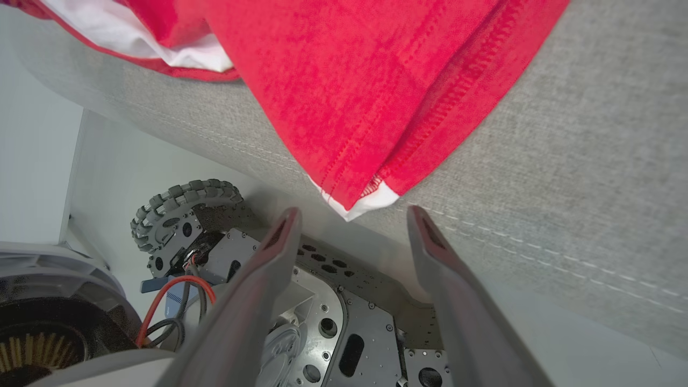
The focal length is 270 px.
Judging from the image, how far is the spot at pixel <443, 255> from the roller wheel at <182, 210>?
A: 37.2 centimetres
B: 110.2 centimetres
C: 21.7 centimetres
D: 64.1 centimetres
Answer: D
Along the camera's depth axis, how much farther is the roller wheel at <182, 210> than the spot at pixel <537, 148>?
A: 107.8 centimetres
B: 49.5 centimetres
Answer: B
Depth to the spot at pixel <198, 82>, please.
A: 16.8 centimetres
B: 70.4 centimetres
C: 34.4 centimetres
Answer: A
Report the depth value at the spot at pixel <431, 18>.
A: 9.2 centimetres
B: 16.0 centimetres
Answer: A
